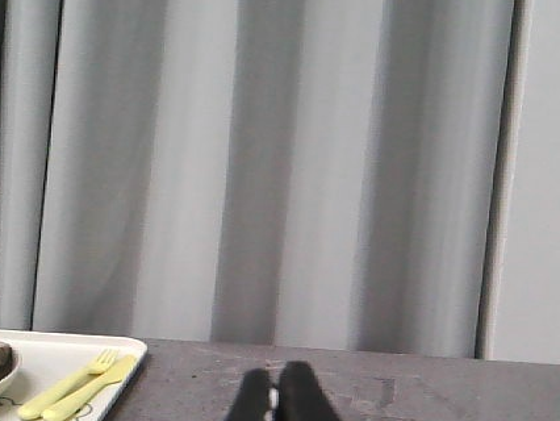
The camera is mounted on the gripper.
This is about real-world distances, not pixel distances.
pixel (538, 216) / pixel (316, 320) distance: 29 centimeters
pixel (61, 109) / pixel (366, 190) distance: 37 centimeters
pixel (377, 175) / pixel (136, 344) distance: 35 centimeters
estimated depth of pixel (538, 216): 76 centimeters
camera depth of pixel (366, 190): 78 centimeters
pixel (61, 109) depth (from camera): 77 centimeters
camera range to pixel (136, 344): 73 centimeters
